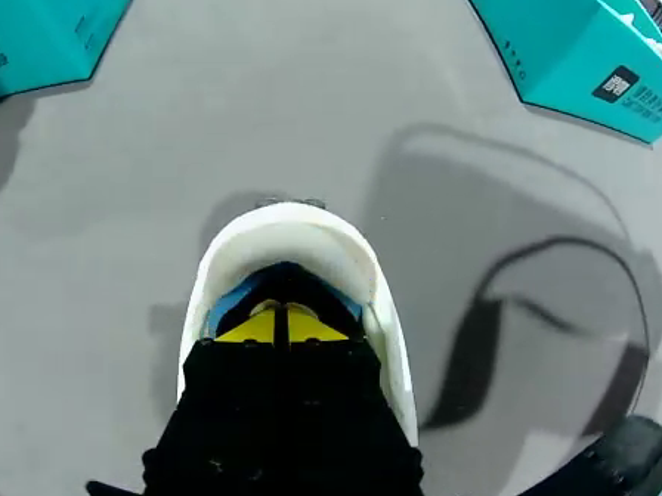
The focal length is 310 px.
what's the real distance the spot at pixel (x=483, y=225) to the spot at pixel (x=111, y=157)
Answer:
27.6 centimetres
How distant is the spot at pixel (x=451, y=146) from the spot at pixel (x=386, y=170)?
Answer:
6.0 centimetres
Based on this photo, what's the distance between the spot at pixel (x=452, y=115) and the spot at pixel (x=531, y=96)?
Answer:
10.3 centimetres
Could you estimate how far the spot at pixel (x=386, y=170) is from the camera?
Answer:
20.5 centimetres
